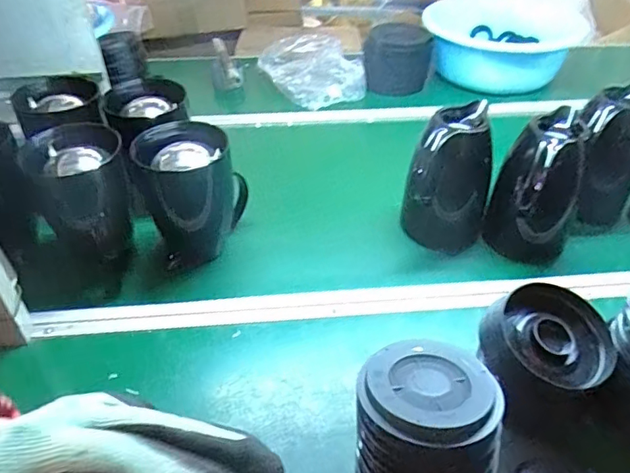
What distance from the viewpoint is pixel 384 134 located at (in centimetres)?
109.6

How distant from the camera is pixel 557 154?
70.6cm

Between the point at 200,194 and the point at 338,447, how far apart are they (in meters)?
0.384

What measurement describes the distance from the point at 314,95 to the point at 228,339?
0.699m

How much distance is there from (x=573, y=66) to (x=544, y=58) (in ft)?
0.250

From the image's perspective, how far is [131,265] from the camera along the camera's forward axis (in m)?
0.816

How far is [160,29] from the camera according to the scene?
5.725 ft

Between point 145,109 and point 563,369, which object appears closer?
point 563,369

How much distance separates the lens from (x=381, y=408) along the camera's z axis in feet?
1.409

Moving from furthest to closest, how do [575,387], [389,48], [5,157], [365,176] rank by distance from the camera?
[389,48] → [365,176] → [5,157] → [575,387]

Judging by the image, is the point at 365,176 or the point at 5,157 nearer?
the point at 5,157

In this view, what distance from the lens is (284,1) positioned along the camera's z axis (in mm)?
1923

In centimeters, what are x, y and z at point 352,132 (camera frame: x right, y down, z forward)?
(8.1, -22.5, 111.3)

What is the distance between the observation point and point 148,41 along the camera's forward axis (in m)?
1.788

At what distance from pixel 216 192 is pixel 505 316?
0.418 meters

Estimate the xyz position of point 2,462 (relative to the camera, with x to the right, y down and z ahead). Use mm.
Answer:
(-117, 85, 194)

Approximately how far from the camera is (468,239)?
862 mm

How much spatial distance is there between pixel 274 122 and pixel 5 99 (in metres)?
0.548

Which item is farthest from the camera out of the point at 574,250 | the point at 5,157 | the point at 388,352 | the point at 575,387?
the point at 574,250

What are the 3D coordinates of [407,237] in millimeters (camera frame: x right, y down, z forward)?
(156, 2, 874)

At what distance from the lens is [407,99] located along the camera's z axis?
1269 millimetres

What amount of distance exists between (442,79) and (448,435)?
1.041m

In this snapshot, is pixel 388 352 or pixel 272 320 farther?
pixel 272 320
